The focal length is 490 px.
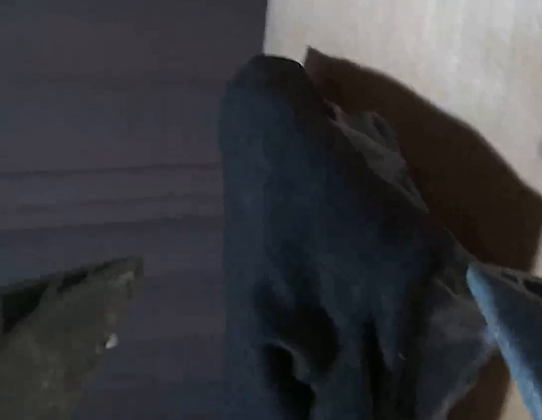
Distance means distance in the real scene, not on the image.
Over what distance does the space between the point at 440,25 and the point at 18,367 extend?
0.21 meters

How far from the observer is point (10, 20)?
0.83 m

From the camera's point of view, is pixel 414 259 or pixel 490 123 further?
pixel 490 123

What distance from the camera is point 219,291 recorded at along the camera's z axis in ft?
4.42

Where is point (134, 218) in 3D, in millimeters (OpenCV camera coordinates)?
(-319, 25, 1146)

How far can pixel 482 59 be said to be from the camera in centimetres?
18.6

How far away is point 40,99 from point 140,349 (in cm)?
76.0

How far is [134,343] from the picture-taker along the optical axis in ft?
4.49

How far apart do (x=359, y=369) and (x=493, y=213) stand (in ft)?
0.28

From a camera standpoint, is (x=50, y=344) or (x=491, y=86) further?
(x=491, y=86)

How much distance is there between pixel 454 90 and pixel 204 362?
4.614ft

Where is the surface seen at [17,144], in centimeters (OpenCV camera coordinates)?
(-51.8, -12.3, 96.9)

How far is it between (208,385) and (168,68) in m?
1.02

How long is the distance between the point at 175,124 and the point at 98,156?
0.18 metres

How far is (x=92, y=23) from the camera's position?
0.87 metres

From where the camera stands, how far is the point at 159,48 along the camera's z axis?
0.93 metres

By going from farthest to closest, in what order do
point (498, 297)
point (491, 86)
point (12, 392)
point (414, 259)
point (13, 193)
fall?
point (13, 193)
point (491, 86)
point (414, 259)
point (498, 297)
point (12, 392)

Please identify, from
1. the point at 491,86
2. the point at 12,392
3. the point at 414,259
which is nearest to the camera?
the point at 12,392

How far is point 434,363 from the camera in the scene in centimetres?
17.5

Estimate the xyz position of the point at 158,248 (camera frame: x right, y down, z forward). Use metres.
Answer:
(-0.277, 0.099, 1.214)

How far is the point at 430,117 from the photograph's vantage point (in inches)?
8.84

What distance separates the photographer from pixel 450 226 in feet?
0.73

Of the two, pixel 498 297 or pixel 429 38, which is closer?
pixel 498 297
